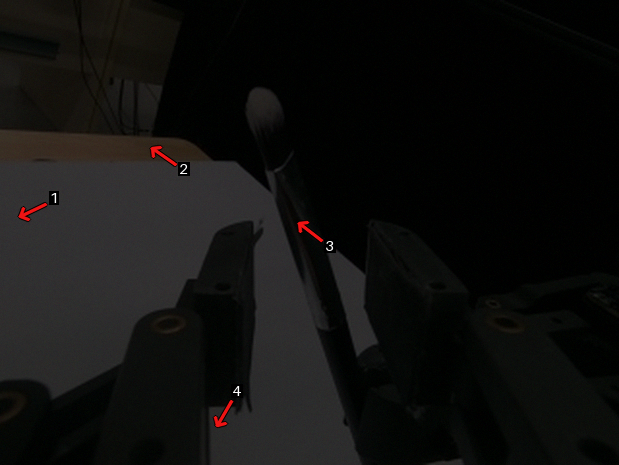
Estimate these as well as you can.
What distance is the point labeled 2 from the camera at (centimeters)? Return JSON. {"result_cm": 57}
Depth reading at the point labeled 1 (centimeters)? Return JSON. {"result_cm": 31}
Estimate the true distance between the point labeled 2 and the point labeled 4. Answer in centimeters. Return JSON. {"result_cm": 42}
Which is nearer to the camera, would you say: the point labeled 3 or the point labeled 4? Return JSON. {"result": "point labeled 3"}
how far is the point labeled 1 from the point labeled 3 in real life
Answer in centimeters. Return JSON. {"result_cm": 32}
